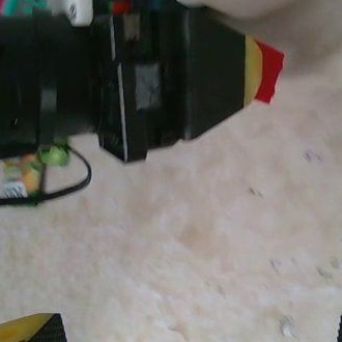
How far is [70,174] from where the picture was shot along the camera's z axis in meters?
0.542

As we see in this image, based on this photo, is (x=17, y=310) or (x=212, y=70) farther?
(x=17, y=310)

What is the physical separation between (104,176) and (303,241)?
27.1 cm

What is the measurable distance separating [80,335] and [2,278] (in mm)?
281

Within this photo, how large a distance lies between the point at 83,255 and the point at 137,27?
1.207ft

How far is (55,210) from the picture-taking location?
0.564 metres

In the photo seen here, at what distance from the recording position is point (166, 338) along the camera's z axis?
35.5 centimetres

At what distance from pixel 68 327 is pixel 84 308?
1.73 inches

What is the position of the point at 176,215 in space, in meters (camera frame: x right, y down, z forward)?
(0.005, 0.040, 0.366)

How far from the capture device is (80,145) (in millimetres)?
533

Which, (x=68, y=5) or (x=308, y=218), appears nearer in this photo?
(x=68, y=5)

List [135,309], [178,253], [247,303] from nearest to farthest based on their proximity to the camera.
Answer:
[247,303], [178,253], [135,309]

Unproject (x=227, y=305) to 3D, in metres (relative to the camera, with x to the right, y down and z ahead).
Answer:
(0.043, 0.102, 0.306)

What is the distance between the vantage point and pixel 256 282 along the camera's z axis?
287mm

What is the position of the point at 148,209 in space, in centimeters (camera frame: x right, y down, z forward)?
(-2.1, 3.8, 39.9)

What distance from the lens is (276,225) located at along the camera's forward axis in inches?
11.07

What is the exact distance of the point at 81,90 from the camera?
0.176 m

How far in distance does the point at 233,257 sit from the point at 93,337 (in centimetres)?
22.4

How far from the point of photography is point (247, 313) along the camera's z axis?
290mm

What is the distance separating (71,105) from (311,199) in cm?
16.6

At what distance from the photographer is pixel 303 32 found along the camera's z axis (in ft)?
0.934

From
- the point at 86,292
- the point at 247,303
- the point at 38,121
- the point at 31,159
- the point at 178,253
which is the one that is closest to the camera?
the point at 38,121

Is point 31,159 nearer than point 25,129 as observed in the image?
No
